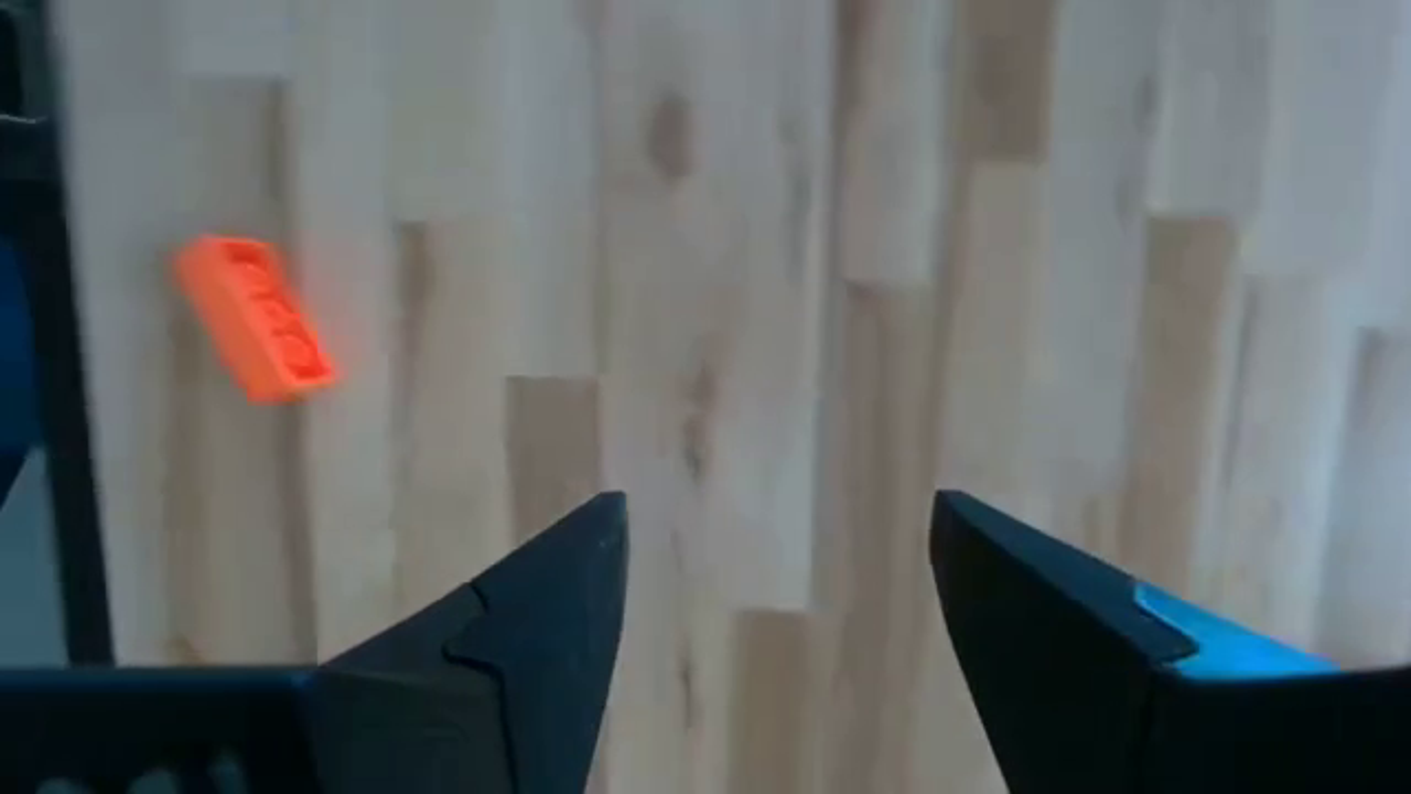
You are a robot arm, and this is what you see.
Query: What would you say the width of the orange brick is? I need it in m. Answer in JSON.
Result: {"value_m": 0.037}
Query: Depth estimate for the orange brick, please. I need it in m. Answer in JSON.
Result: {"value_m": 0.272}
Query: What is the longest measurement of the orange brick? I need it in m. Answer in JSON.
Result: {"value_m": 0.068}
